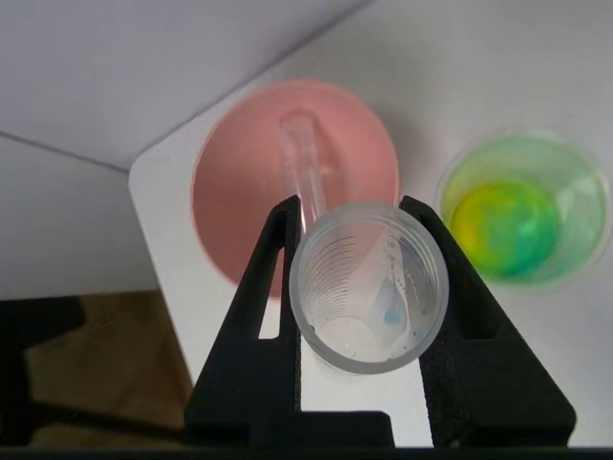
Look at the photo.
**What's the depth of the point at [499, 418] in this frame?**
~6.3 cm

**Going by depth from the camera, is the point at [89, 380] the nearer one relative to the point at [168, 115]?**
no

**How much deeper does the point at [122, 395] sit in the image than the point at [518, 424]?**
~117.6 cm

